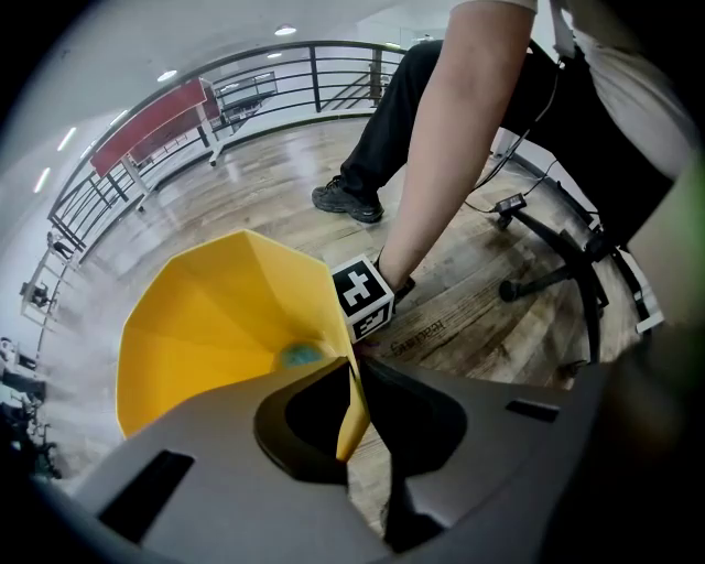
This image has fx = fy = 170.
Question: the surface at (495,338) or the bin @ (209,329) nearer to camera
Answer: the bin @ (209,329)

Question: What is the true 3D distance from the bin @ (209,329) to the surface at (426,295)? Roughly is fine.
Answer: about 44 cm

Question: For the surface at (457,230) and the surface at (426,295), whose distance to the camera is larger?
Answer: the surface at (457,230)

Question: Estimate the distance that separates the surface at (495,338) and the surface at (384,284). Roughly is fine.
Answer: about 38 cm

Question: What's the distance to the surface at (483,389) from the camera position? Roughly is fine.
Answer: about 5 cm

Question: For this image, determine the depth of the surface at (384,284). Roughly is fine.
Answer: about 20 cm

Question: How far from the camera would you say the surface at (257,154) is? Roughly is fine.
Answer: about 103 cm

